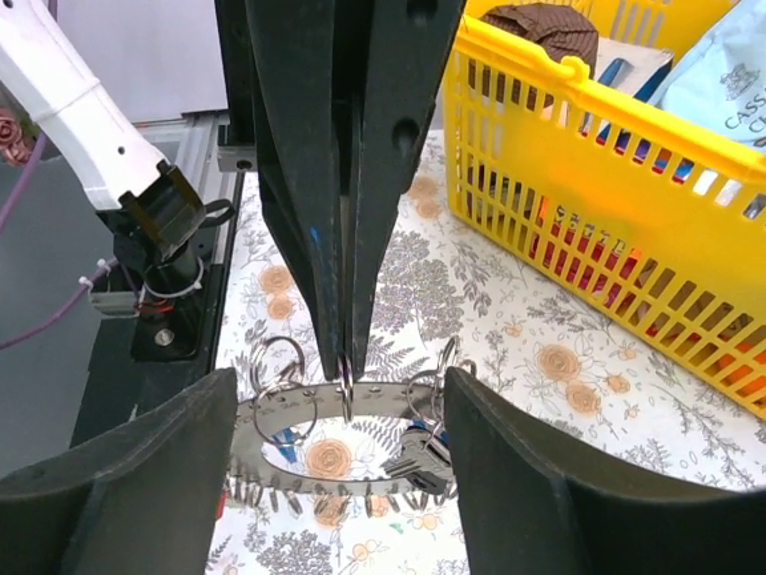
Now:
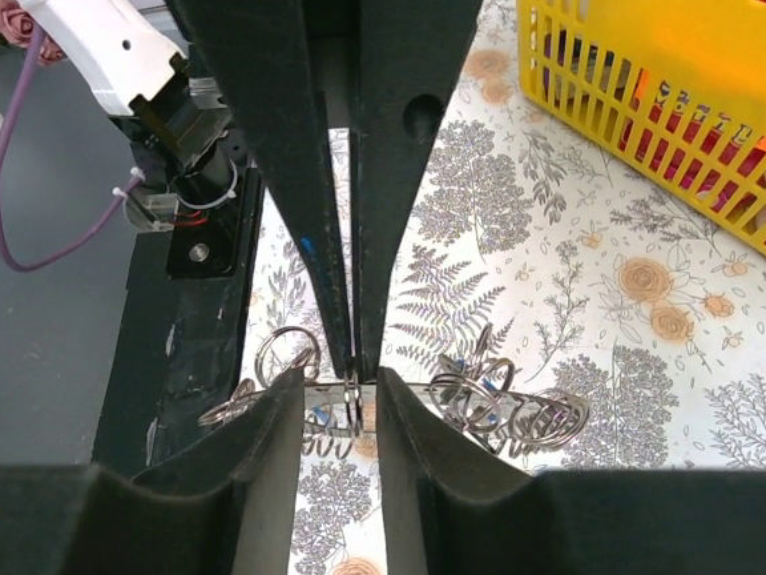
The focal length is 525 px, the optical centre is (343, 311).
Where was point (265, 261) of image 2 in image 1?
[227, 346]
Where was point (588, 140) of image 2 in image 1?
[505, 250]
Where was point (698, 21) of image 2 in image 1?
[579, 165]
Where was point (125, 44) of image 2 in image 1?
[120, 149]
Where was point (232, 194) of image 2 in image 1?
[197, 286]
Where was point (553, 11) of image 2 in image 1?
[474, 150]
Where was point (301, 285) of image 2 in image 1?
[262, 368]
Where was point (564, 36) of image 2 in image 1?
[483, 169]
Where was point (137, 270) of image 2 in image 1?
[100, 353]
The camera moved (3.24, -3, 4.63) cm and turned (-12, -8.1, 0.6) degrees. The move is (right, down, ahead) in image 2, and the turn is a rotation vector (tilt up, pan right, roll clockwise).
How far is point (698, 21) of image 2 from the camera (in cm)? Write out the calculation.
Match in image 1: (579, 165)
Lens distortion: small
With the camera's turn undone = (579, 165) rotated by (12, 8.1, -0.6) degrees = (700, 15)
Parallax in y = 15 - 21 = -6 px, too small to triangulate
Depth ~ 31.3 cm
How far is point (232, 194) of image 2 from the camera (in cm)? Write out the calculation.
Match in image 1: (197, 286)
Lens distortion: small
With the camera's turn undone = (197, 286) rotated by (12, 8.1, -0.6) degrees = (271, 176)
Parallax in x = 271 - 232 = 39 px
Pixels from centre = 271 - 343 = -72 px
Depth = (focal length * move right - pixels from centre * move ahead) / parallax = (525 * 3.24 - (-72) * 4.63) / 39 = (1701 - (-333.36)) / 39 = 2034.36 / 39 = 52.2 cm
